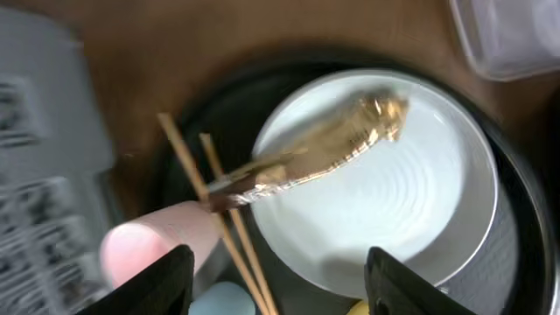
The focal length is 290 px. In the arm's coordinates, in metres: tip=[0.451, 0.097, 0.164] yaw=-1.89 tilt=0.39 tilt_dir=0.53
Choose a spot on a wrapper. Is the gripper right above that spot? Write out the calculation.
Wrapper: pixel (324, 149)
Where the gripper would land: (331, 170)
Gap right in the picture: about -0.008 m
Gap up in the picture: about 0.016 m
Picture right, in the arm's axes = (cos(yaw), sin(yaw)) = (cos(-1.89), sin(-1.89)) = (-0.314, -0.949)
Picture up, in the arm's axes = (-sin(yaw), cos(yaw)) = (0.949, -0.314)
Move = gap right * picture right + gap up * picture up = -0.008 * (-0.314, -0.949) + 0.016 * (0.949, -0.314) = (0.018, 0.003) m
Goal = tip + move = (0.451, 0.097) + (0.018, 0.003) = (0.469, 0.100) m
Distance to move = sqrt(0.018^2 + 0.003^2) = 0.018 m
Lined up (within 0.02 m)? 0.018 < 0.02, so yes
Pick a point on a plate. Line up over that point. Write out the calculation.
Plate: pixel (385, 211)
Where the gripper would land: (331, 170)
Gap right in the picture: about 0.046 m
Gap up in the picture: about -0.038 m
Picture right, in the arm's axes = (cos(yaw), sin(yaw)) = (cos(-1.89), sin(-1.89)) = (-0.314, -0.949)
Picture up, in the arm's axes = (-sin(yaw), cos(yaw)) = (0.949, -0.314)
Move = gap right * picture right + gap up * picture up = 0.046 * (-0.314, -0.949) + (-0.038) * (0.949, -0.314) = (-0.051, -0.032) m
Goal = tip + move = (0.451, 0.097) + (-0.051, -0.032) = (0.400, 0.065) m
Distance to move = sqrt((-0.051)^2 + (-0.032)^2) = 0.060 m
Already lined up (within 0.02 m)? 0.060 >= 0.02, so no
